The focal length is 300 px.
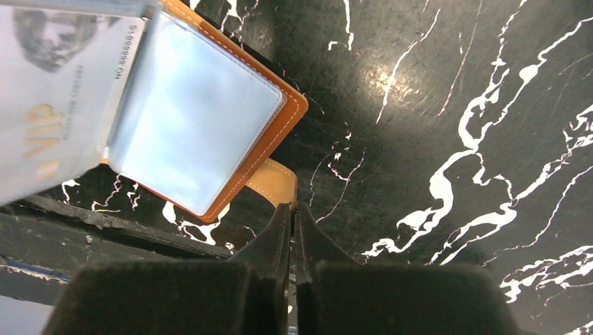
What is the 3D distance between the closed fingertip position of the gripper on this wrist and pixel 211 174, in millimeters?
48

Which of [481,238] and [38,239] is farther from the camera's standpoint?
[38,239]

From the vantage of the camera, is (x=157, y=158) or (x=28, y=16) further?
(x=157, y=158)

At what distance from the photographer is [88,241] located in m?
0.230

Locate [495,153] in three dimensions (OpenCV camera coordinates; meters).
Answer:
(0.105, -0.009, 0.159)

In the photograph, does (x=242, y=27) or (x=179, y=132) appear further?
(x=179, y=132)

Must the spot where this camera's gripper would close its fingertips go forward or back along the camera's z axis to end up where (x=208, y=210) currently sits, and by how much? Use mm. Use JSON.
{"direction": "forward", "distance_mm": 31}

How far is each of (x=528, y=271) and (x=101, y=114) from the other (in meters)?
0.283

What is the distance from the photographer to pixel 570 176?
16.4 cm

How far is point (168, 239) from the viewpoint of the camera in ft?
0.721

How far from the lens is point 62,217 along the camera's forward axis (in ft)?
0.713

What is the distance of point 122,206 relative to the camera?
19.9 cm

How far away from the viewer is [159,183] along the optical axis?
0.168 meters

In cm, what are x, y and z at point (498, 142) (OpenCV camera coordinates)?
(10.3, -1.5, 15.4)

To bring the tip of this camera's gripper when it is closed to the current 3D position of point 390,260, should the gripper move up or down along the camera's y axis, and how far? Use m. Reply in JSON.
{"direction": "down", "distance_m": 0.045}

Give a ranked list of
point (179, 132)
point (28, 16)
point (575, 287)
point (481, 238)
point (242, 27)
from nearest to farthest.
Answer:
point (28, 16)
point (242, 27)
point (179, 132)
point (481, 238)
point (575, 287)

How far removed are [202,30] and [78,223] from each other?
182 millimetres

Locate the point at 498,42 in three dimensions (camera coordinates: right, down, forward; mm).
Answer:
(85, -54, 126)

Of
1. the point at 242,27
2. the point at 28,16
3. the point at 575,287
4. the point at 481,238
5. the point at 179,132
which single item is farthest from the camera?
the point at 575,287

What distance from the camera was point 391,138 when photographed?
157mm

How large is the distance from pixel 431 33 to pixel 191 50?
0.101 m

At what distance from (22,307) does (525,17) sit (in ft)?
1.446

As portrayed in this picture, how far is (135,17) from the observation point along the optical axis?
116 mm

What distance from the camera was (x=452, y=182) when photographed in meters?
0.171

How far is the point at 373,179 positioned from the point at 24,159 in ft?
0.524

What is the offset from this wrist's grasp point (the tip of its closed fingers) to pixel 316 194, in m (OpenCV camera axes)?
(0.014, -0.005, 0.034)

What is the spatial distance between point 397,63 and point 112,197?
0.612 feet
